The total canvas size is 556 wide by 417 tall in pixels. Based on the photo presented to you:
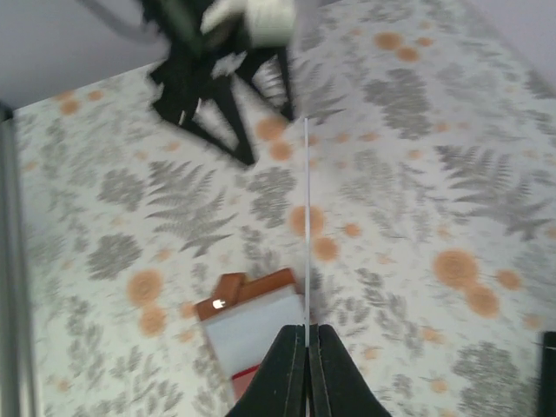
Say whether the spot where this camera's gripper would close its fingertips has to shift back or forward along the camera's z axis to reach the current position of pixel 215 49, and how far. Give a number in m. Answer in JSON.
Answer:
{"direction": "forward", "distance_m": 0.190}

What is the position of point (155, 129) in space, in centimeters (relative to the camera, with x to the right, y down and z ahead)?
(-16.8, -11.0, 52.9)

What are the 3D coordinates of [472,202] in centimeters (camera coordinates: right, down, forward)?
(22.8, -0.7, 42.1)

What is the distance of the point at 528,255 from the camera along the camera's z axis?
384 mm

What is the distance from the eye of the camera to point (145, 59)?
0.63 meters

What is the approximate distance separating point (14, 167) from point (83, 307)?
24.9cm

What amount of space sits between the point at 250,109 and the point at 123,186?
197mm

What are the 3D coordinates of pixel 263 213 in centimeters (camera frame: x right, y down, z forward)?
(-1.6, 0.6, 44.8)

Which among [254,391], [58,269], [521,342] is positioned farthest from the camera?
[58,269]

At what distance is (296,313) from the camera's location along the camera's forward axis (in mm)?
347

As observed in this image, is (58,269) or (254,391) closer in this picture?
(254,391)

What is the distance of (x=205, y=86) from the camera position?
259mm

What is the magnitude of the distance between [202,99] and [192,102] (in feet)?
0.04

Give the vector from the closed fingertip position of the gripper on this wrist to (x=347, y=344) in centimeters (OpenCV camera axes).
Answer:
(6.2, 10.1, 27.3)

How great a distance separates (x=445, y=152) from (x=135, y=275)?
1.314 ft

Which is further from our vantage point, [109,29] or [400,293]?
[109,29]

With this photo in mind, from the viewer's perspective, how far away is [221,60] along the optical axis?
296 mm

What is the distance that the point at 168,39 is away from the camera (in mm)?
283

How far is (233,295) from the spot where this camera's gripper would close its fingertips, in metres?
0.27

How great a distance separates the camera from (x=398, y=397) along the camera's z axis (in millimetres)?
340

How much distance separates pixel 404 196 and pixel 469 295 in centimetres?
13.2

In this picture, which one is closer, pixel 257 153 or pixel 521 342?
pixel 521 342

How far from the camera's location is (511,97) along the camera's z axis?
485mm

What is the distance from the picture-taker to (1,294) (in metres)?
0.43

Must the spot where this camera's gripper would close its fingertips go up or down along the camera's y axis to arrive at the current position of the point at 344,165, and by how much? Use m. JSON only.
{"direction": "up", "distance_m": 0.089}

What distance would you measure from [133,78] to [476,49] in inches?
20.34

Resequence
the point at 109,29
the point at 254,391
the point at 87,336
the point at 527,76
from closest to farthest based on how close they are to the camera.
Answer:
the point at 254,391 < the point at 87,336 < the point at 527,76 < the point at 109,29
